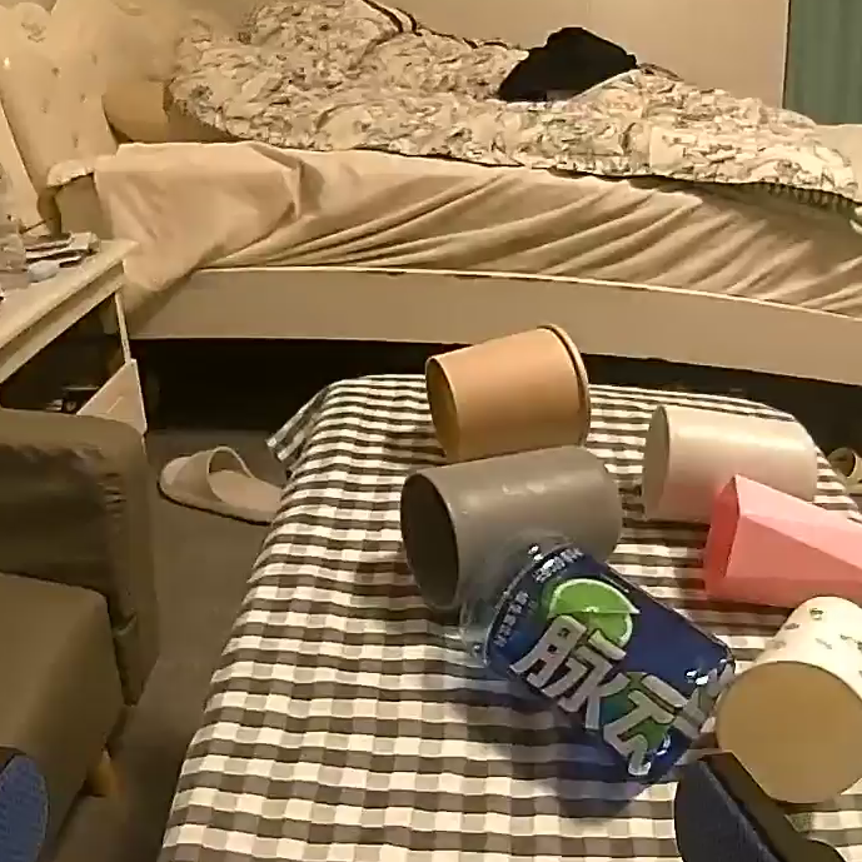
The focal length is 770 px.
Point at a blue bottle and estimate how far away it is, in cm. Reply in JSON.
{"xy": [594, 666], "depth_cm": 29.0}
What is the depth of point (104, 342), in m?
1.334
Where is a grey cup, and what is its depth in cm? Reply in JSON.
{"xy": [507, 522], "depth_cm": 36.4}
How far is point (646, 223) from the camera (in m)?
1.197
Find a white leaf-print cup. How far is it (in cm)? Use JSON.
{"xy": [807, 697], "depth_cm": 26.6}
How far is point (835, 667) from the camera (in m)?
0.260
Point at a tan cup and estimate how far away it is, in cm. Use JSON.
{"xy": [507, 390], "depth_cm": 47.2}
